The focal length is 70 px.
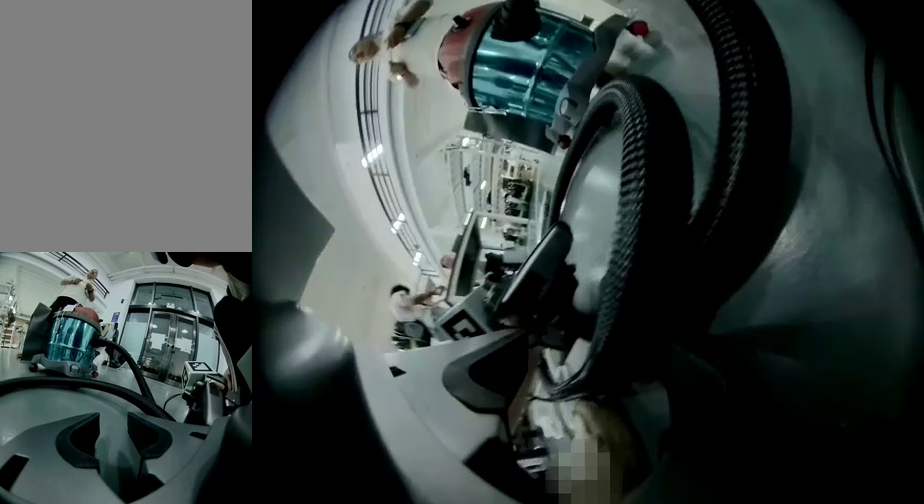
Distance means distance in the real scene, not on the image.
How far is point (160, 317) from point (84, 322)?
299.7 cm

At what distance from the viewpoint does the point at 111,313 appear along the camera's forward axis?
7.932 ft

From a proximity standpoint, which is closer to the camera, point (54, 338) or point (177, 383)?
point (54, 338)

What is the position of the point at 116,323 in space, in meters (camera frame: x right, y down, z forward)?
(-0.281, -1.830, 2.130)

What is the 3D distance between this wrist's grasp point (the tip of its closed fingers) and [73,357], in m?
0.34

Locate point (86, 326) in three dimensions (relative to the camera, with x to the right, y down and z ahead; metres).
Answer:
(-0.183, -0.248, 0.284)

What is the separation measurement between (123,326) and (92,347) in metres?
2.85

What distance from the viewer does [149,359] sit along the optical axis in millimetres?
2414

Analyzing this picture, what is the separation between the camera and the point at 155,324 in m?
2.22

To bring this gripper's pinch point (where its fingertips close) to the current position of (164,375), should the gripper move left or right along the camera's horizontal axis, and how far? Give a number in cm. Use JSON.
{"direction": "right", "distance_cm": 121.5}

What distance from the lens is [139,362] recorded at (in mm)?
2509

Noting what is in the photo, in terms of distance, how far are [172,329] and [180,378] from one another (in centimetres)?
157.1

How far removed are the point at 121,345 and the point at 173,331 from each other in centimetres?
188.3

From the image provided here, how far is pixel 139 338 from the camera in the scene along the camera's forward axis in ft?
8.20

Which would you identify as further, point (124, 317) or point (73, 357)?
point (124, 317)

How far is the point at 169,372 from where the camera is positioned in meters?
2.21

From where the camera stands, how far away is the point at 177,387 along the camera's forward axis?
2169 mm

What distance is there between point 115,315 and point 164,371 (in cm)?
273.7

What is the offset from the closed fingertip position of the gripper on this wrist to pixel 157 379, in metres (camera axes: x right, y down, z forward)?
(1.032, -0.010, 2.254)

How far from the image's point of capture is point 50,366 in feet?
0.78

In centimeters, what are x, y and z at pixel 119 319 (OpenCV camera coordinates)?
(-17.8, -218.5, 233.5)

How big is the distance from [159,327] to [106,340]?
105.08 inches

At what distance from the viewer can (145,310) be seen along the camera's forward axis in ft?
7.54

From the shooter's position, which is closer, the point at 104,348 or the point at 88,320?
the point at 88,320
